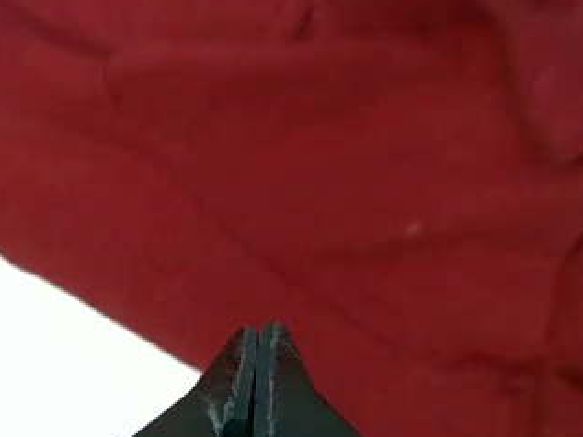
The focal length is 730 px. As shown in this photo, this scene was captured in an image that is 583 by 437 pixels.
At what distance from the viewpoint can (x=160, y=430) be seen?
0.091 m

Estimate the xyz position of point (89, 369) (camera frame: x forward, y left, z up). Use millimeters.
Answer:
(335, 94, -71)

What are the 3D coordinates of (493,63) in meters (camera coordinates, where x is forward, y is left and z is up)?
(0.277, -0.076, 0.059)

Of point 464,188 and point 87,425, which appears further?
point 87,425

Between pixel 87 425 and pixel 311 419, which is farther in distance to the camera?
pixel 87 425

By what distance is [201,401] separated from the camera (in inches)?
3.98

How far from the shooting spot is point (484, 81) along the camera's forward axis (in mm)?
278

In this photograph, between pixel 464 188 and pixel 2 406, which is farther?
pixel 2 406

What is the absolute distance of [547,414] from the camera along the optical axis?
28.4 cm

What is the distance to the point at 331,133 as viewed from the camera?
11.67 inches

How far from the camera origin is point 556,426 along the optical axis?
0.282 m

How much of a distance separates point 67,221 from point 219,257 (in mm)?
73

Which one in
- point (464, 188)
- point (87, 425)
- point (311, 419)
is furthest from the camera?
point (87, 425)

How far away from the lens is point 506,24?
0.256 meters

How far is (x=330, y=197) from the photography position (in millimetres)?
298

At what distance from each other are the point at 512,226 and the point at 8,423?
0.247 m

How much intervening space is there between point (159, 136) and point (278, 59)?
0.064 meters

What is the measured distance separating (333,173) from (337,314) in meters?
0.058

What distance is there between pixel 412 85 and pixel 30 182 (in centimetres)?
17.5

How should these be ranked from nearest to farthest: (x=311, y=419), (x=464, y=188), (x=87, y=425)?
(x=311, y=419) < (x=464, y=188) < (x=87, y=425)

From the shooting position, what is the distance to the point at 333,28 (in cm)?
29.8

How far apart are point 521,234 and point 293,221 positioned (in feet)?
0.299

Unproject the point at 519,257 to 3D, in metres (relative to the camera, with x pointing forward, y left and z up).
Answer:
(0.290, -0.091, -0.016)
